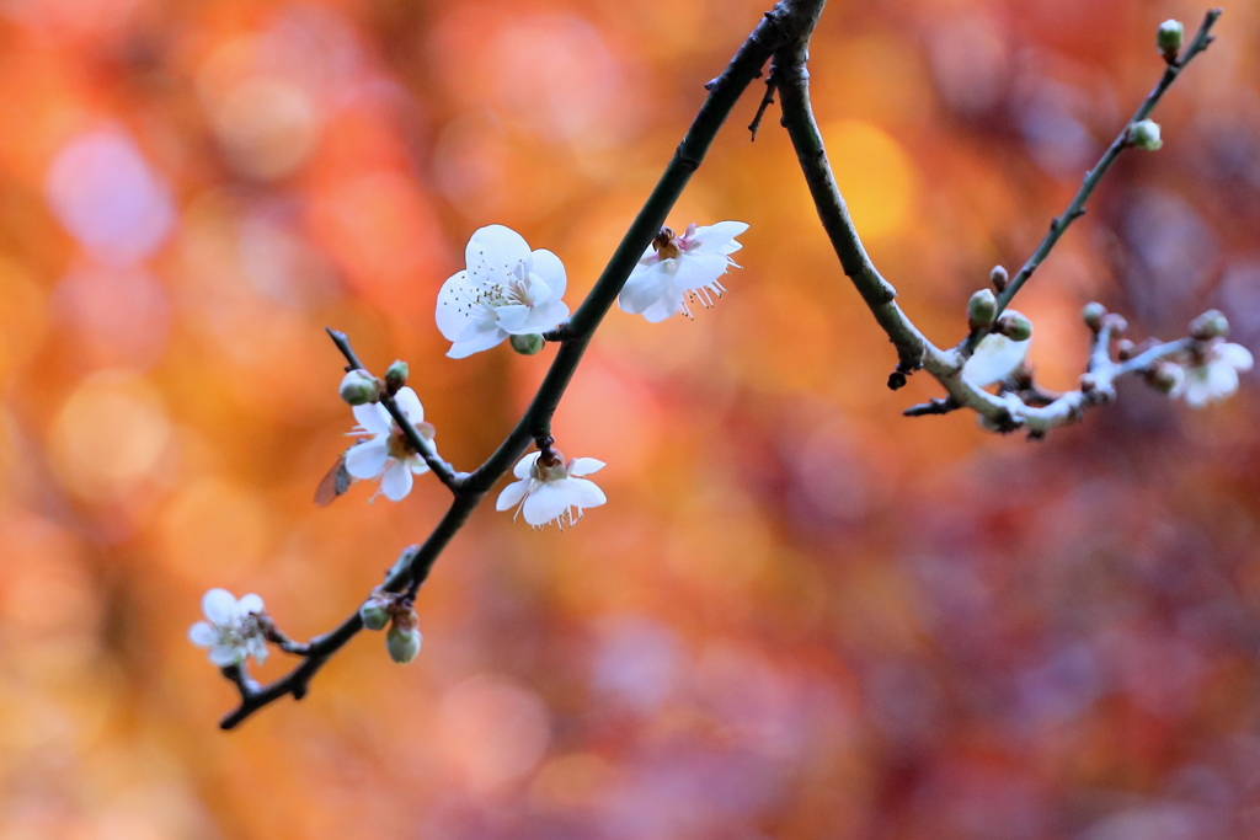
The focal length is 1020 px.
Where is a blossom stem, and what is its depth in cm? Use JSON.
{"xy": [402, 421], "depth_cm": 16.7}
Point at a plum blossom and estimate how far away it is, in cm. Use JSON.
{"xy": [501, 293], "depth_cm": 17.6}
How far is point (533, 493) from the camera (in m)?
0.18
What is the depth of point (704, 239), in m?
0.17
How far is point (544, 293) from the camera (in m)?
0.16
